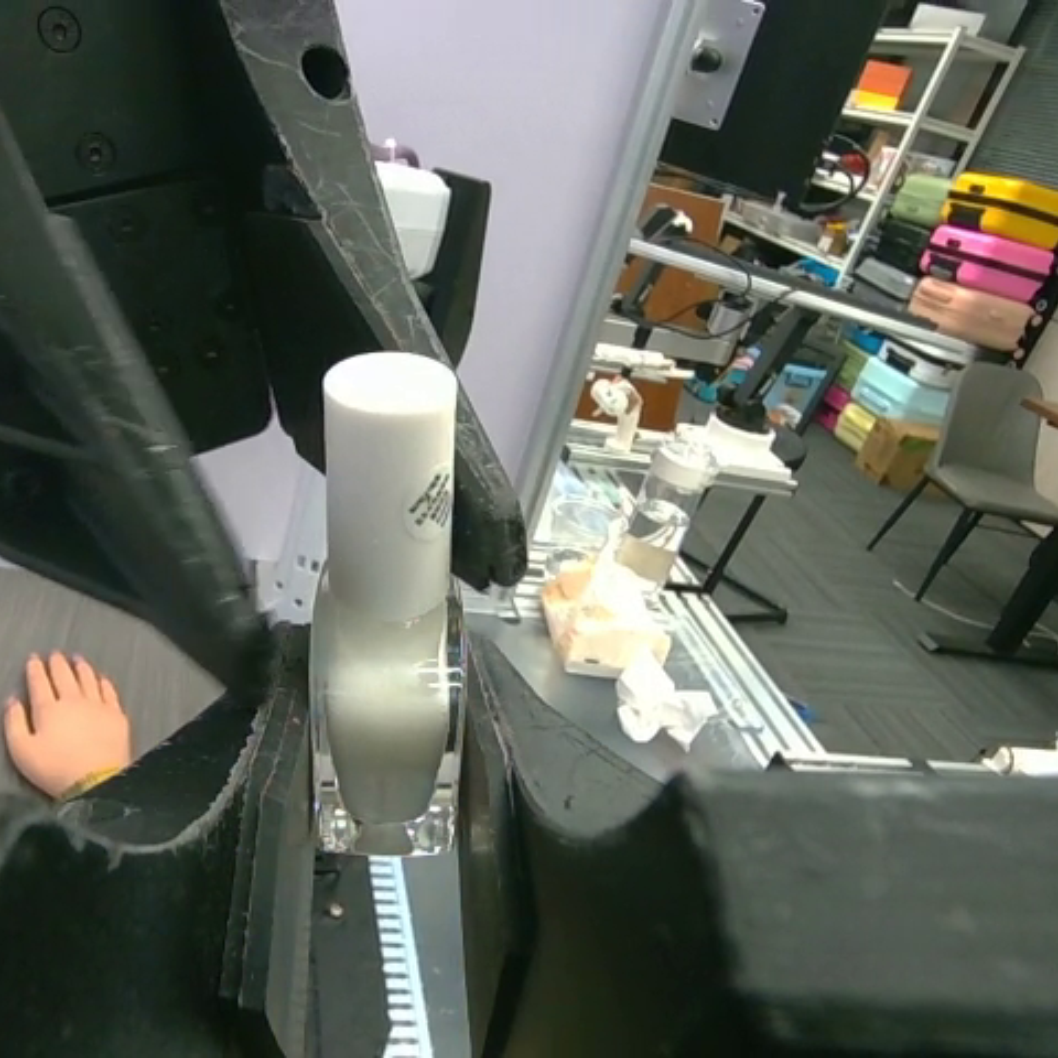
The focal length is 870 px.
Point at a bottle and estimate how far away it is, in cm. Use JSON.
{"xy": [682, 463], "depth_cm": 95.7}
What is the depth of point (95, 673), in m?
0.74
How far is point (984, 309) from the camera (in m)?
3.89
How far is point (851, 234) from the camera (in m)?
4.28
